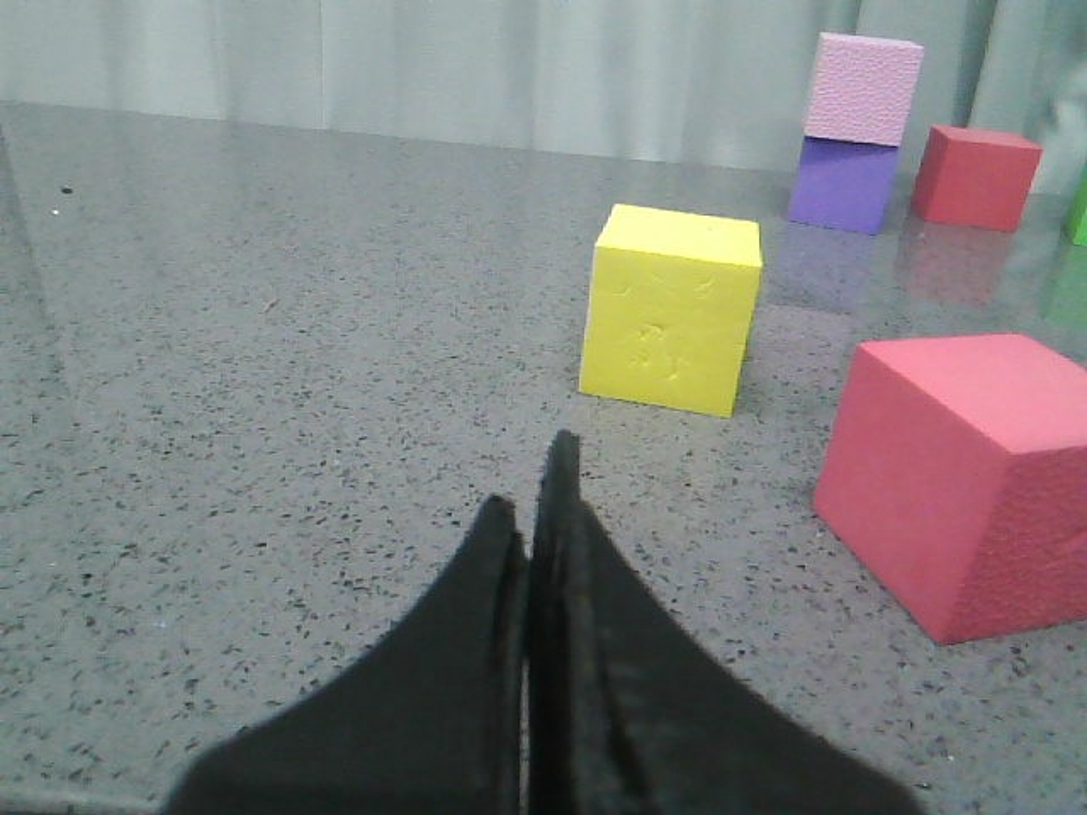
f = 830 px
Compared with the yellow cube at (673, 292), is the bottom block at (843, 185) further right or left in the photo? right
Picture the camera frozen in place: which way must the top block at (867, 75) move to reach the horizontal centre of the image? left
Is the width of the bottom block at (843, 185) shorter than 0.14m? yes
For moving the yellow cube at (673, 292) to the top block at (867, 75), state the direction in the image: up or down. up
